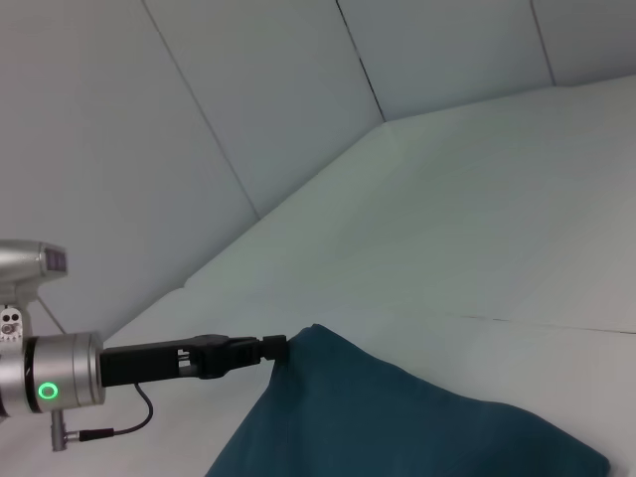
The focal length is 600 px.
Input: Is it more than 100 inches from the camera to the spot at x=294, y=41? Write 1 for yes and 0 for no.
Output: 0
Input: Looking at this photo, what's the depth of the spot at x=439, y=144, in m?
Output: 1.000 metres
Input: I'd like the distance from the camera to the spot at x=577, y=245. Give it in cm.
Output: 56.9 centimetres
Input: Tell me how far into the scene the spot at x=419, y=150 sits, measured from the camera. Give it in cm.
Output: 102.3 centimetres
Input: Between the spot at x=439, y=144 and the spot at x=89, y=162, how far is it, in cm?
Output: 55.3 centimetres
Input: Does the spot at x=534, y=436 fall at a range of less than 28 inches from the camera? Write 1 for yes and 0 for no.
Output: 1
